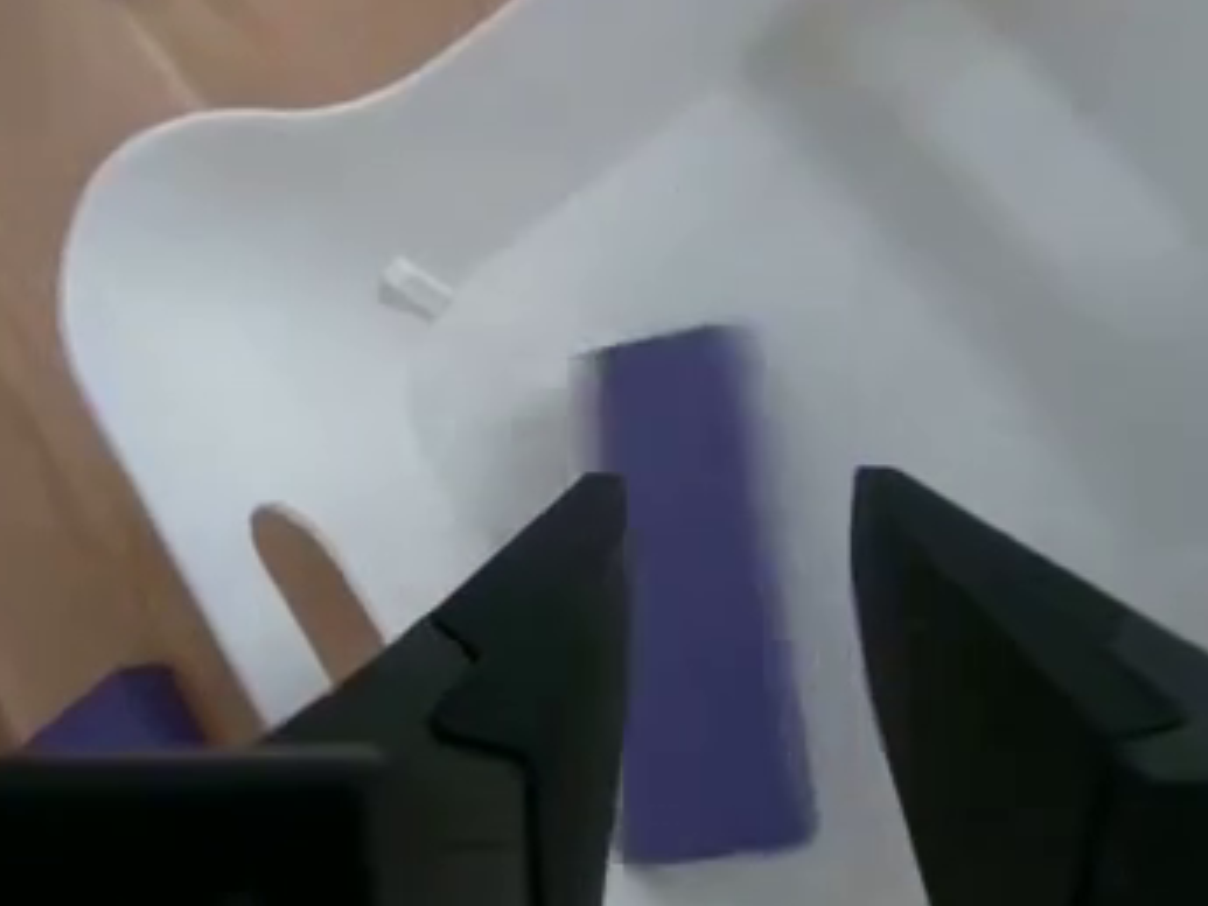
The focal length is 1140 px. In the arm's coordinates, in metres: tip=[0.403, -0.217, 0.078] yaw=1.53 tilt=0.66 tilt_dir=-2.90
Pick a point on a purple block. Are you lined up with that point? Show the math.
Purple block: at (712, 732)
Spot straight below the gripper: (809, 560)
Gap right in the image ≈ -0.013 m
Gap up in the image ≈ -0.026 m
Image right, in the arm's axes = (cos(yaw), sin(yaw)) = (cos(1.53), sin(1.53)) = (0.041, 0.999)
Image up, in the arm's axes = (-sin(yaw), cos(yaw)) = (-0.999, 0.041)
Move = gap right × image right + gap up × image up = -0.013 × (0.041, 0.999) + (-0.026) × (-0.999, 0.041) = (0.025, -0.014) m
New position = tip + move = (0.403, -0.217) + (0.025, -0.014) = (0.428, -0.231) m
Length of the move = √(0.025² + (-0.014)²) = 0.029 m
Lined up (within 0.02 m)? 0.029 ≥ 0.02, so no
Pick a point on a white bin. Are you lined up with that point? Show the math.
White bin: at (1139, 78)
Spot straight below the gripper: (809, 560)
Gap right in the image ≈ 0.058 m
Gap up in the image ≈ 0.077 m
Image right, in the arm's axes = (cos(yaw), sin(yaw)) = (cos(1.53), sin(1.53)) = (0.041, 0.999)
Image up, in the arm's axes = (-sin(yaw), cos(yaw)) = (-0.999, 0.041)
Move = gap right × image right + gap up × image up = 0.058 × (0.041, 0.999) + 0.077 × (-0.999, 0.041) = (-0.075, 0.061) m
New position = tip + move = (0.403, -0.217) + (-0.075, 0.061) = (0.328, -0.156) m
Length of the move = √((-0.075)² + 0.061²) = 0.097 m
Lined up (within 0.02 m)? 0.097 ≥ 0.02, so no
